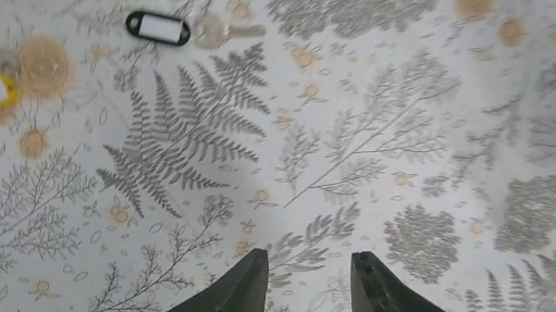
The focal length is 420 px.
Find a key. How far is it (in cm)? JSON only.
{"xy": [211, 32], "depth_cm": 31.7}
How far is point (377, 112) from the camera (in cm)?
32.6
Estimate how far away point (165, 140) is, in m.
0.316
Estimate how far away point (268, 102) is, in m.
0.321
